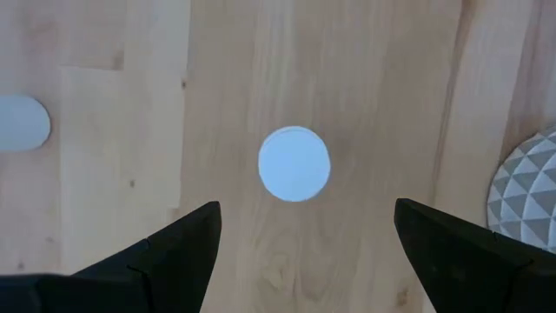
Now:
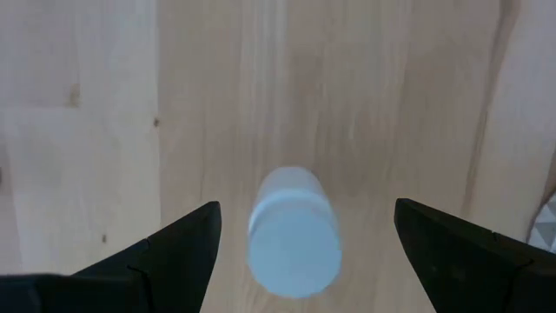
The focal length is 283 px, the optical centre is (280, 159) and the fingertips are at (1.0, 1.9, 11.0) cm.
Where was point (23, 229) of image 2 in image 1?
[66, 176]
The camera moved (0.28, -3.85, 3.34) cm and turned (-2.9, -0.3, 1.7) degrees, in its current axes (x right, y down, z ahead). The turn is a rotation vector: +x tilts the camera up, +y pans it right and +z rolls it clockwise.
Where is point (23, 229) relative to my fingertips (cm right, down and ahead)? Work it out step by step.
In image 1: (66, 176)
Lens distortion: small
Without the rotation = (66, 176) rotated by (2.9, 0.3, -1.7) degrees = (69, 168)
Parallax in y = 168 - 229 = -61 px
Pixels from centre = 168 - 159 = 9 px
Depth = (focal length × move down - pixels from centre × move ahead) / parallax = (283 × (-3.85) - 9 × 3.34) / (-61) = (-1089.55 - 30.06) / (-61) = -1119.61 / (-61) = 18.4 cm
Right of the camera ≈ -16.9 cm
Down from the camera ≈ 4.6 cm
From the fingertips = (right, down, depth) - fingertips = (-16.9, 4.6, 18.4) - (1.0, 1.9, 11.0) = (-17.9, 2.7, 7.4) cm
Between the fingers? no
